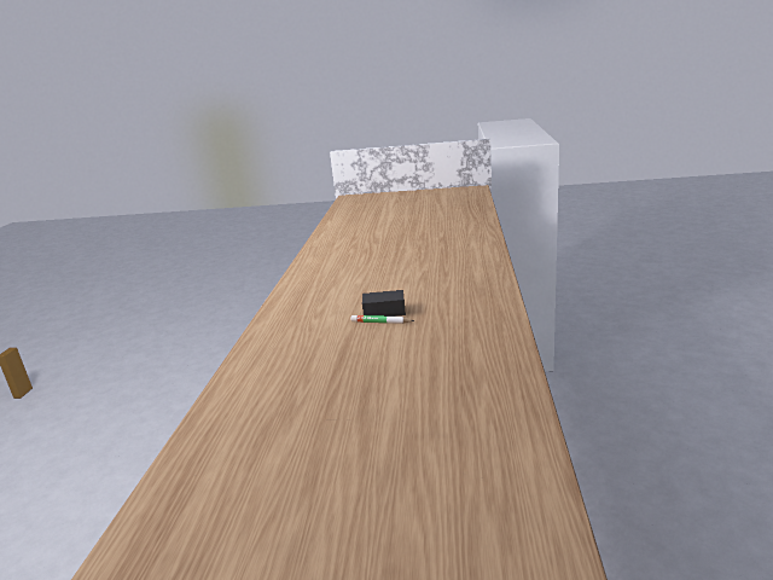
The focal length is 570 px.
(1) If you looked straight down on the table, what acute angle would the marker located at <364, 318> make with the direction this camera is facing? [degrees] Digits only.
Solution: 73
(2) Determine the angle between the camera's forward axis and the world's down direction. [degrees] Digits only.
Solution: 67
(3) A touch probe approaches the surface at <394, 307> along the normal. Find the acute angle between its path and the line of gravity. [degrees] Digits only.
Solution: 89
